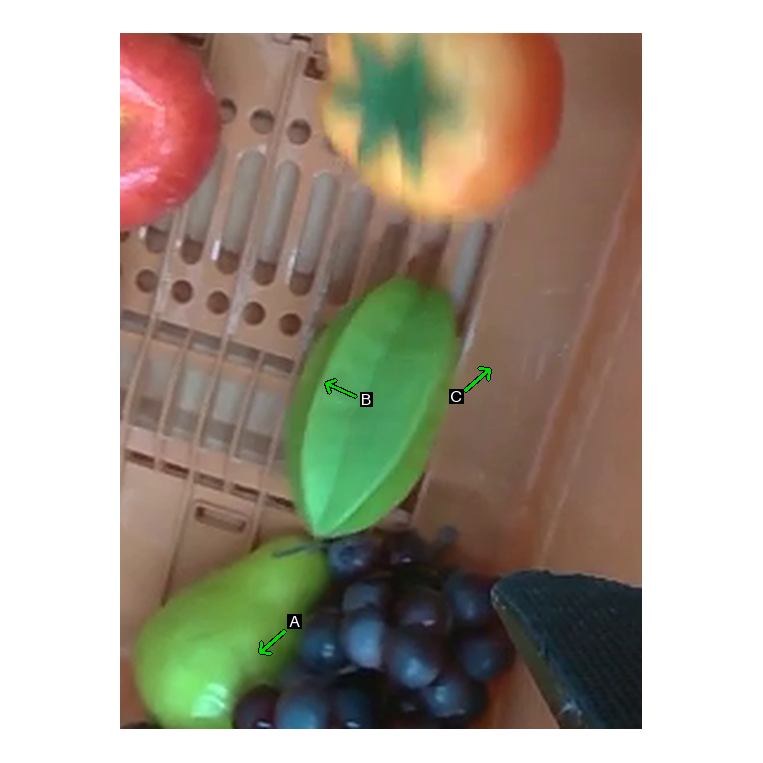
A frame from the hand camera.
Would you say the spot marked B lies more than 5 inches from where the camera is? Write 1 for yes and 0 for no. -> 1
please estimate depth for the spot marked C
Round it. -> Roughly 15 inches
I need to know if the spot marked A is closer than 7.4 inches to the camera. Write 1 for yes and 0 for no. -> 0
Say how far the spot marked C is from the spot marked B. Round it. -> Roughly 3 inches
